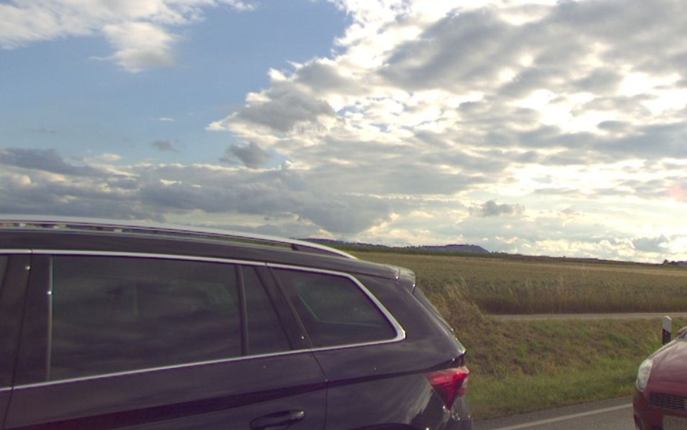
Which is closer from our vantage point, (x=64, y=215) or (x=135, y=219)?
(x=64, y=215)

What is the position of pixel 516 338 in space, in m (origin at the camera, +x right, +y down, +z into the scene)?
(3.47, 2.38, 14.00)

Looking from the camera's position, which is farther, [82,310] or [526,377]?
[526,377]

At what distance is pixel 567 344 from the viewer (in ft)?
46.4

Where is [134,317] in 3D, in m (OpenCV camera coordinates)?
(-0.69, 0.33, 2.43)

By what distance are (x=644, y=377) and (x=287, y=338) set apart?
4258 mm

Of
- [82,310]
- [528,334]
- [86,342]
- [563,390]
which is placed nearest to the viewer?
[86,342]

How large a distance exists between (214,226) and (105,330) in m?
0.65

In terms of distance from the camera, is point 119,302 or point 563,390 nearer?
point 119,302

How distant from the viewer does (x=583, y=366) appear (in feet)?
43.2

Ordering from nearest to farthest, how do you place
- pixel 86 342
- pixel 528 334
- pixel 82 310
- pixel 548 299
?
pixel 86 342 < pixel 82 310 < pixel 528 334 < pixel 548 299

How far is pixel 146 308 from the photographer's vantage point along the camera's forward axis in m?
2.39

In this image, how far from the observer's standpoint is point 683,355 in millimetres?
5737

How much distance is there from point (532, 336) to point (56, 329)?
13.1 meters

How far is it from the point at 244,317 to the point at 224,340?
0.43 ft

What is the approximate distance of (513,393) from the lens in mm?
8387

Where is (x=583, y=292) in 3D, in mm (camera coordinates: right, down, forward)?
(7743, 2384, 22461)

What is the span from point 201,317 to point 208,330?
0.23 meters

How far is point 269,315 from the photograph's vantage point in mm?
2752

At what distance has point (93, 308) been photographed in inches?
95.5

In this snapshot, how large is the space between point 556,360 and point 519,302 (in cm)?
703

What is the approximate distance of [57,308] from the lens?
2.40 metres

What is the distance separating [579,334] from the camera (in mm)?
14994
